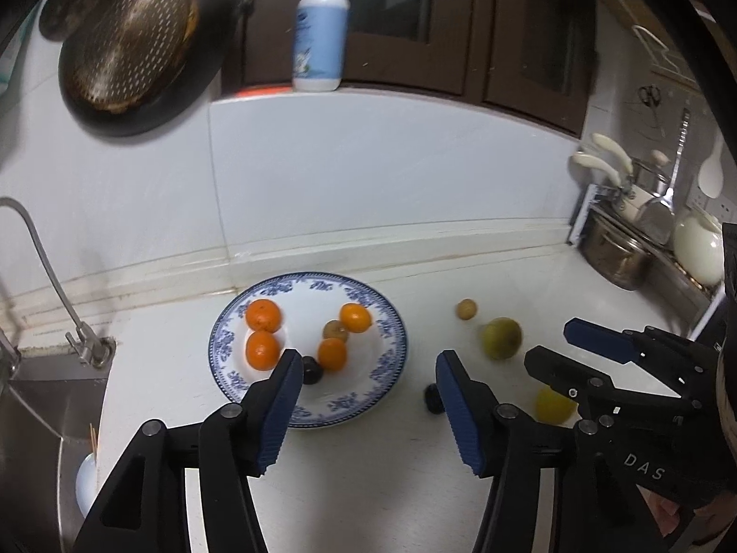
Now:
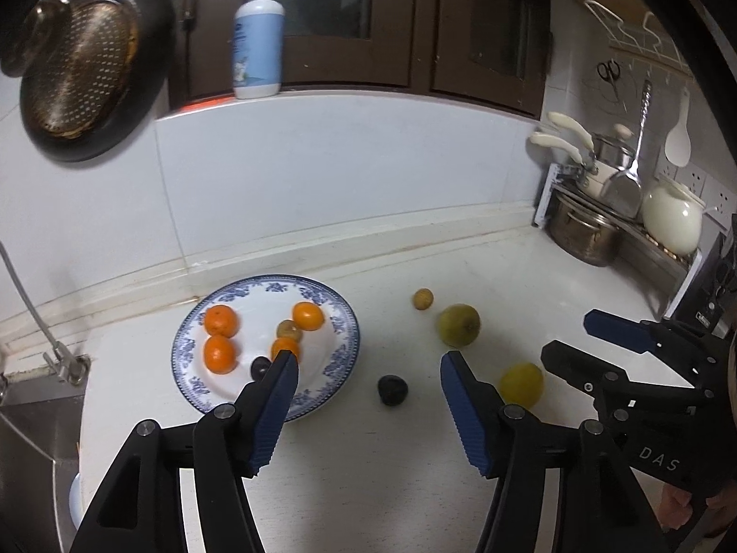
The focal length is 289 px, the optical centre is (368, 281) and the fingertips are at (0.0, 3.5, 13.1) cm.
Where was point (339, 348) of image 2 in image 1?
[386, 353]
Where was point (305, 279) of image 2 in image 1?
[351, 280]
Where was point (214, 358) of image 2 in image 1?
[258, 354]
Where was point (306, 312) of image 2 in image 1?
[354, 314]
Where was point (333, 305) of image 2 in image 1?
[379, 308]
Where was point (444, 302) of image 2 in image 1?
[488, 314]
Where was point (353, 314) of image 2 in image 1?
[400, 319]
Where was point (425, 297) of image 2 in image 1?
[469, 308]
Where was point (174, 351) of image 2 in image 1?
[211, 343]
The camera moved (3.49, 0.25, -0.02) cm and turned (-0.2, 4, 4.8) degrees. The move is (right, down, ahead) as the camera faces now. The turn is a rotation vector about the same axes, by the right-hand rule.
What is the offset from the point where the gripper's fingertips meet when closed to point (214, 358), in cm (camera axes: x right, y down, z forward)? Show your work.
Same point in image 1: (258, 354)
Lens distortion: too large to triangulate
Depth ≈ 24.3 cm
Right of the camera ≈ -14.9 cm
Down from the camera ≈ 7.5 cm
Offset = (right, down, depth) - fingertips = (-14.9, 7.5, 24.3) - (0.0, 3.5, 13.1) = (-14.9, 4.0, 11.2) cm
Between the fingers? no
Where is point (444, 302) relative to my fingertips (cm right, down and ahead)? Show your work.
Same point in image 1: (488, 314)
Lens distortion: too large to triangulate
Depth ≈ 37.6 cm
Right of the camera = (x - centre x) · depth / focal length = (444 - 368) · 37.6 / 289 = 9.9 cm
Down from the camera = (y - centre y) · depth / focal length = (302 - 281) · 37.6 / 289 = 2.7 cm
Offset = (right, down, depth) - fingertips = (9.9, 2.7, 37.6) - (0.0, 3.5, 13.1) = (9.9, -0.8, 24.5) cm
Between the fingers? no
